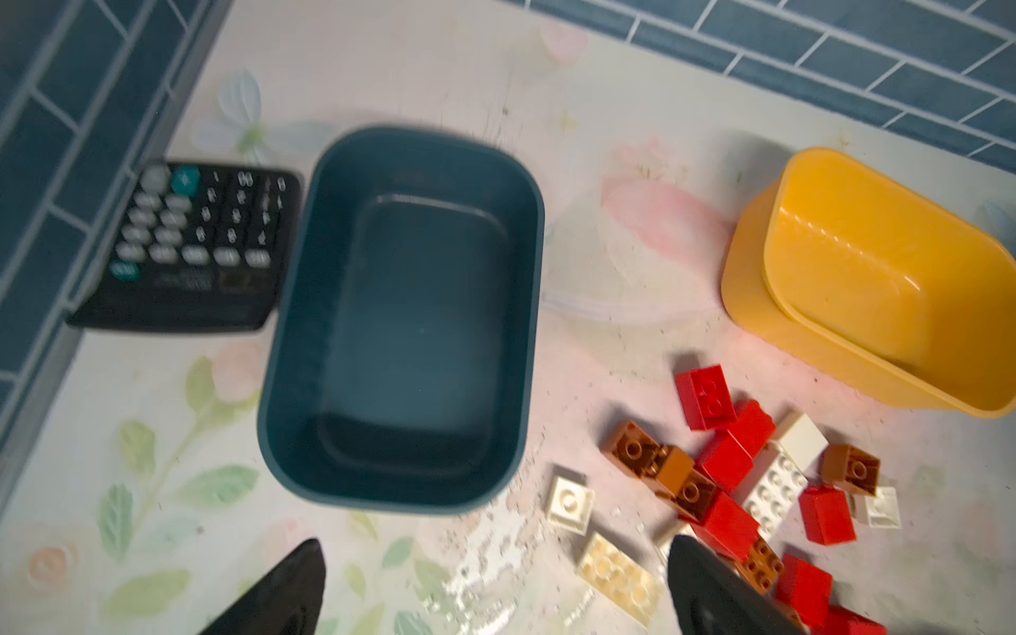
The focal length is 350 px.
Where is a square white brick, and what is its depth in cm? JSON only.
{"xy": [569, 501], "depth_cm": 28.8}
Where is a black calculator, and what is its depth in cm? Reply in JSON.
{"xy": [192, 276], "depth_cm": 25.8}
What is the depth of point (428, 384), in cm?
28.7
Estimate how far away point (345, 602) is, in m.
0.25
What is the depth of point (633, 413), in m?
0.31
